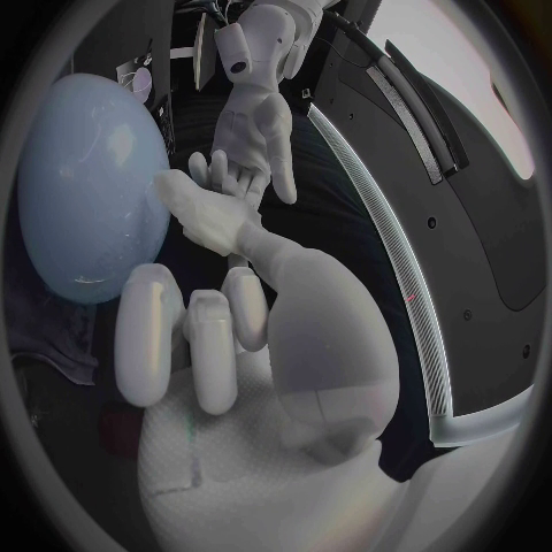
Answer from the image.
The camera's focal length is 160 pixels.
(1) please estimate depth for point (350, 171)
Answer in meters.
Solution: Depth: 1.400 metres.
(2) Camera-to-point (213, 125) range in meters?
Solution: Its depth is about 1.098 metres.
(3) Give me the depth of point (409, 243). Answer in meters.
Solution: Estimated at 0.937 metres.
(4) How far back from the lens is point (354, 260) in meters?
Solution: Roughly 0.971 metres.
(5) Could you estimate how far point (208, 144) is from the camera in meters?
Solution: About 0.976 metres from the camera.
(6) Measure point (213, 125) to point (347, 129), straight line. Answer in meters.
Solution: I get 1.484 metres.
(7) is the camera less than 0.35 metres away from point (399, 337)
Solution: no
